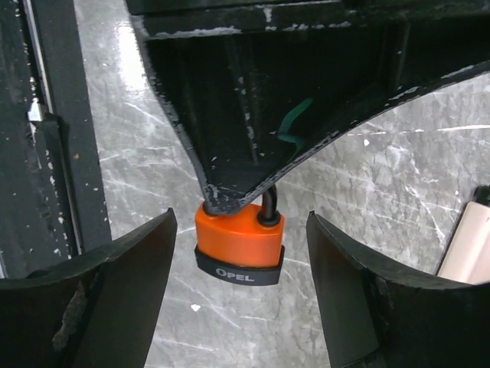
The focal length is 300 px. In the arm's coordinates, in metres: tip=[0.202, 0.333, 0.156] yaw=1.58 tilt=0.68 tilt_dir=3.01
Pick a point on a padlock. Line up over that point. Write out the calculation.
Padlock: at (239, 249)
Spot straight below the gripper: (239, 219)
Gap right in the picture ≈ -0.001 m
Gap up in the picture ≈ -0.010 m
Picture right, in the arm's axes = (cos(yaw), sin(yaw)) = (cos(1.58), sin(1.58)) = (-0.009, 1.000)
Picture up, in the arm's axes = (-sin(yaw), cos(yaw)) = (-1.000, -0.009)
Move = gap right * picture right + gap up * picture up = -0.001 * (-0.009, 1.000) + (-0.010) * (-1.000, -0.009) = (0.010, -0.001) m
Target = tip + move = (0.202, 0.333) + (0.010, -0.001) = (0.212, 0.332) m
Distance to move = sqrt(0.010^2 + (-0.001)^2) = 0.010 m
Lined up already (within 0.02 m)? 0.010 < 0.02, so yes
